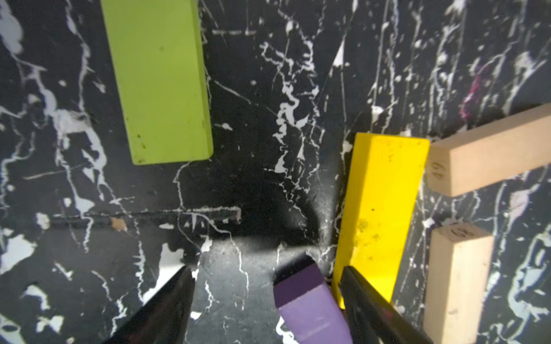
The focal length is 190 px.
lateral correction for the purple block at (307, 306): right
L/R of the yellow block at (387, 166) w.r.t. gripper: right
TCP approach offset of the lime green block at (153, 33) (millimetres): 19
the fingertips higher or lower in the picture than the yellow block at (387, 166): lower
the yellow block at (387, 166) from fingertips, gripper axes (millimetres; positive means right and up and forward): (54, 49, 17)
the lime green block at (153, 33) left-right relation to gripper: left
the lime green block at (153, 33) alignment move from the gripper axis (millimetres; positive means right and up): (-41, 97)
